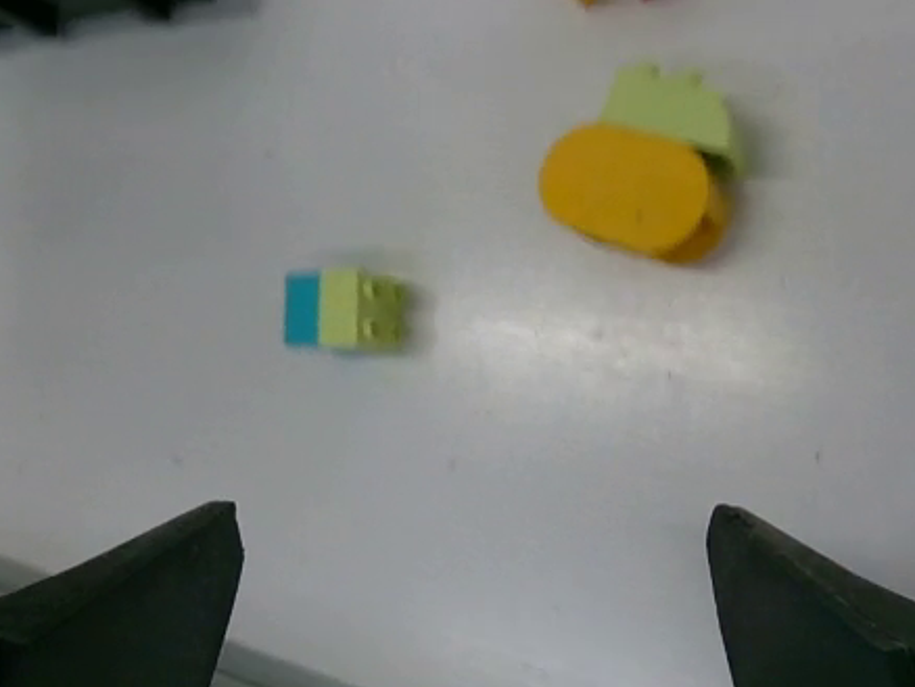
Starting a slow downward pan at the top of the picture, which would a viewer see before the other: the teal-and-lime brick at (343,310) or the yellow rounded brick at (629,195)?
The yellow rounded brick
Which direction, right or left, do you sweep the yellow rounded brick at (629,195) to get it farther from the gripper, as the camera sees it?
Right
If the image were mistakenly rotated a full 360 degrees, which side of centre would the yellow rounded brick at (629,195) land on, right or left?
Right
